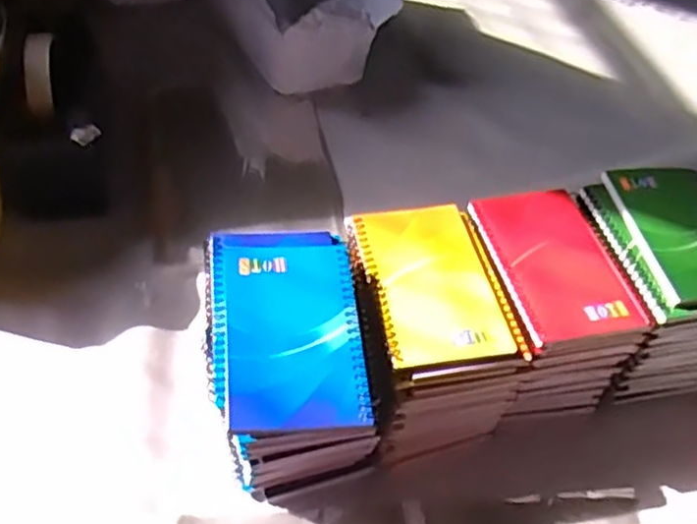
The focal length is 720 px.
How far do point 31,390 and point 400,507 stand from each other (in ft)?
0.920

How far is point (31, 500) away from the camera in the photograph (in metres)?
0.470

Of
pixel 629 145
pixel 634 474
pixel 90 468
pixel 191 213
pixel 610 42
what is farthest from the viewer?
pixel 610 42

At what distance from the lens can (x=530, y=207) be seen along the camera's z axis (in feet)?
1.785

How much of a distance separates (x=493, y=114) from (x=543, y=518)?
0.434 m

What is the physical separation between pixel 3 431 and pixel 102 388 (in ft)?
0.239

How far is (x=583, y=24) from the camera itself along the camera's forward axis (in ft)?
2.973

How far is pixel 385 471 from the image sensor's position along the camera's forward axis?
51.6 centimetres

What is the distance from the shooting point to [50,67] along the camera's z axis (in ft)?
1.913

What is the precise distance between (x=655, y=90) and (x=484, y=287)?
47.2 cm

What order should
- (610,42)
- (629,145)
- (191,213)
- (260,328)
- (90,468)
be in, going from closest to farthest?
(260,328) < (90,468) < (191,213) < (629,145) < (610,42)

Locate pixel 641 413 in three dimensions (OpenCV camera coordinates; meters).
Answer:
(0.228, 0.118, 0.565)

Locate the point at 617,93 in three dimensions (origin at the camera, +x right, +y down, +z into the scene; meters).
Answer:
(0.301, -0.187, 0.816)

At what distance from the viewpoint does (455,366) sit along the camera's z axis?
457mm

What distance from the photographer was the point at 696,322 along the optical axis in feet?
1.690

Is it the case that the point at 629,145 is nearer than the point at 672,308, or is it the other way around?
the point at 672,308

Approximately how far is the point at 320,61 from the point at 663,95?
39.7 cm

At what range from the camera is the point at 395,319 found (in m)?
0.470

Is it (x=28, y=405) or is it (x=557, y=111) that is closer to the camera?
(x=28, y=405)

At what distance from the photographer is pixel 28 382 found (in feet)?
1.714

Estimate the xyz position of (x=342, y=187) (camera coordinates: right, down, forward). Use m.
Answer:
(-0.006, -0.073, 0.705)

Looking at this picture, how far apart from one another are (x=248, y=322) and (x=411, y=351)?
0.345 ft
